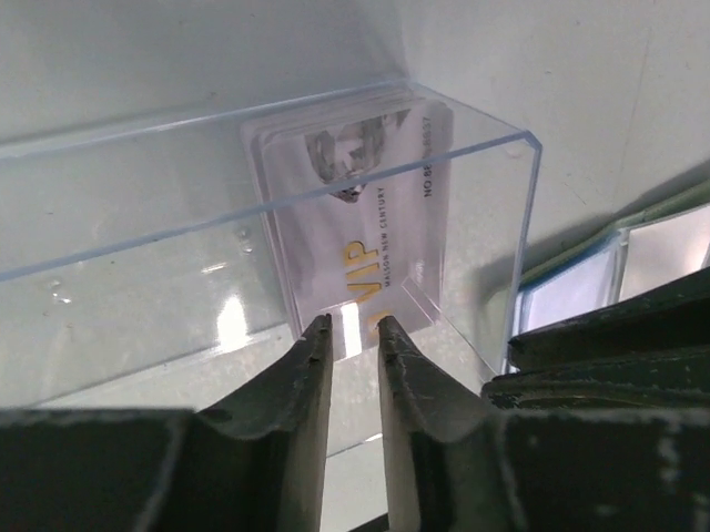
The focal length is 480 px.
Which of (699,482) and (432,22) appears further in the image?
(432,22)

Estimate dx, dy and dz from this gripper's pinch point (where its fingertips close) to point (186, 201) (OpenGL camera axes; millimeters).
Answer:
(-53, 40, -3)

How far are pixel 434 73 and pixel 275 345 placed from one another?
122 millimetres

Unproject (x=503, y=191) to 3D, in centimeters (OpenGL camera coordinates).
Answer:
(6.4, 3.2, -20.5)

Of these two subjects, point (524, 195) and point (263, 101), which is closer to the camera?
point (263, 101)

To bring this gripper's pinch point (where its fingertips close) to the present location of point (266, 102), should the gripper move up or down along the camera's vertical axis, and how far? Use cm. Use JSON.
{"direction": "up", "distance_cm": 6.9}

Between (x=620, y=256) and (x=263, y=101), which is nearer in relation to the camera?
(x=263, y=101)

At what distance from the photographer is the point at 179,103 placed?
0.447ft

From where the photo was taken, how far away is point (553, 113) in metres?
0.19

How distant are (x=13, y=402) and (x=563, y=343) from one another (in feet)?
0.60

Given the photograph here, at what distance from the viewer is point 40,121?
12.5cm

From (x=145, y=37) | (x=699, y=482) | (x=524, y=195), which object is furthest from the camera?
(x=524, y=195)

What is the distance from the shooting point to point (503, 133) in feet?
0.61

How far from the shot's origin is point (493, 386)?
135 millimetres

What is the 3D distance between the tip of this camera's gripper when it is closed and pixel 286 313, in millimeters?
43

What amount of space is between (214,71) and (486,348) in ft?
0.65

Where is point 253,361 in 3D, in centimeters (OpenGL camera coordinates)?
(-4.2, -4.0, -20.0)

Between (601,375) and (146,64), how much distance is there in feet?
0.46

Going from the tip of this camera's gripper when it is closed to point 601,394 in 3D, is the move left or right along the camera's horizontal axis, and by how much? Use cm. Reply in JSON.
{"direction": "right", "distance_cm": 5.5}

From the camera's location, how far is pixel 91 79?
0.12 meters

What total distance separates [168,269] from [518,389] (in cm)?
11.7

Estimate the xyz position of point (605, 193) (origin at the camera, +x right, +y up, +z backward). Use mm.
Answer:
(123, 36, -232)

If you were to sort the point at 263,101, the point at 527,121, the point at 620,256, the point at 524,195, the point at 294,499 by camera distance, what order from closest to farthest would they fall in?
1. the point at 294,499
2. the point at 263,101
3. the point at 527,121
4. the point at 524,195
5. the point at 620,256

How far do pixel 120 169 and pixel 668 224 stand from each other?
26.7 centimetres

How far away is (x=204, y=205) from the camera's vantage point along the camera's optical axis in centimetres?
15.6

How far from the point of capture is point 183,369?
18.8 centimetres

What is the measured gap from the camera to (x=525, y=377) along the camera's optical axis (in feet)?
0.41
